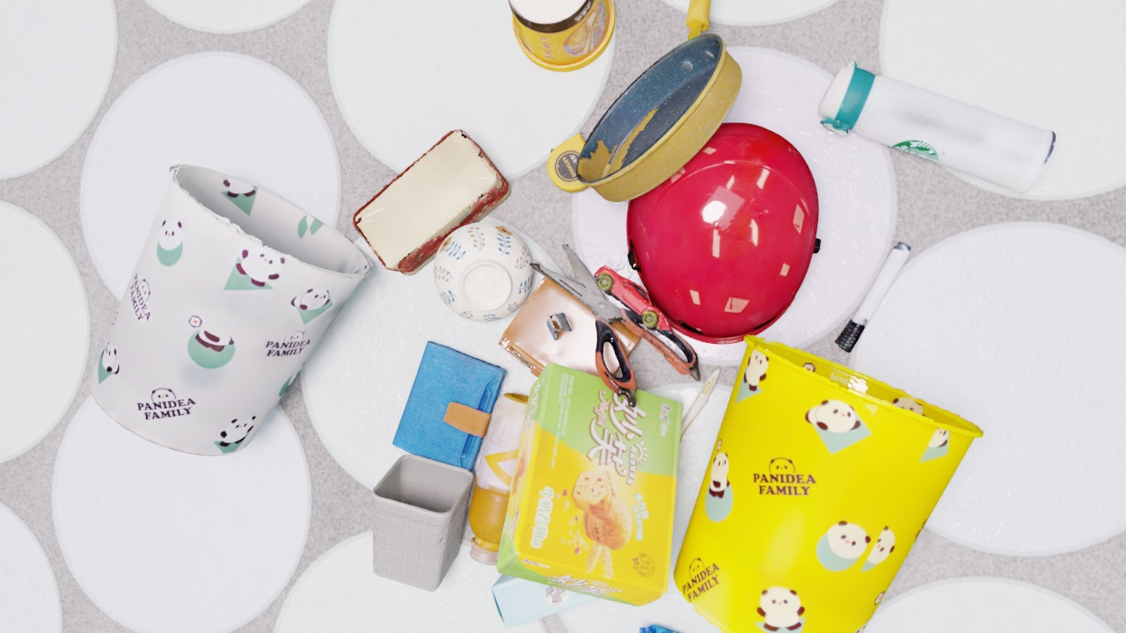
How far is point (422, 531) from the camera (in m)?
0.854
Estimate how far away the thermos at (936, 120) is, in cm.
84.0
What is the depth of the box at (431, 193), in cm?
91.8
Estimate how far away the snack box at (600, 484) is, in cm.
81.8
